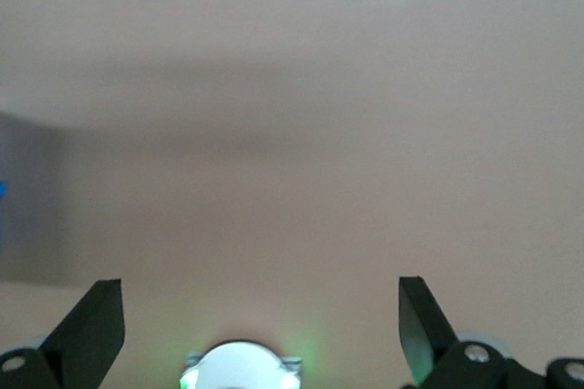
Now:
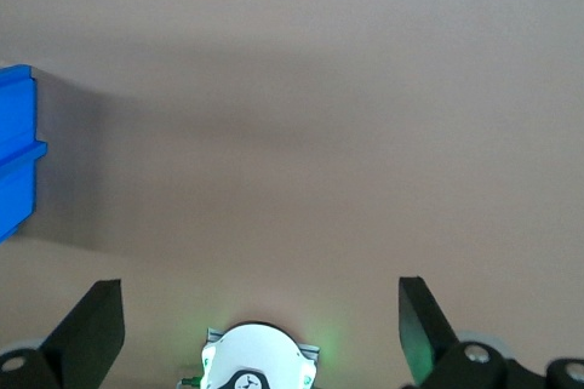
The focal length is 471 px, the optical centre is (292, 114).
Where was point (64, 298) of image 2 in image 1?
[36, 340]
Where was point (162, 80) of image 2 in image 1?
[118, 108]
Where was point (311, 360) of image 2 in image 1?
[295, 372]
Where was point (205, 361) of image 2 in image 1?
[184, 387]
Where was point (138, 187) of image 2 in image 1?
[103, 217]
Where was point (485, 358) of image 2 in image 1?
on the gripper
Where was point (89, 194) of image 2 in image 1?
[52, 230]
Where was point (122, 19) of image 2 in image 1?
[72, 52]
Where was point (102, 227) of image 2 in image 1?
[69, 262]
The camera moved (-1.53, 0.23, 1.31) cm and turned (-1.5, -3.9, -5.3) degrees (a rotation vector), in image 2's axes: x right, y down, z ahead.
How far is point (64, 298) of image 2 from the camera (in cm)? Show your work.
Match in image 1: (36, 340)
Lens distortion: small
Without the rotation = (36, 340) rotated by (1.5, 3.9, 5.3) degrees = (61, 296)
Parallax in x = 61 - 64 = -3 px, too small to triangulate
Depth ≈ 80.0 cm
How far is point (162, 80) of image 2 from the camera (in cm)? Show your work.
Match in image 1: (118, 108)
Lens distortion: small
Without the rotation = (118, 108) rotated by (1.5, 3.9, 5.3) degrees = (155, 82)
Parallax in x = 155 - 162 = -7 px, too small to triangulate
Depth ≈ 67.2 cm
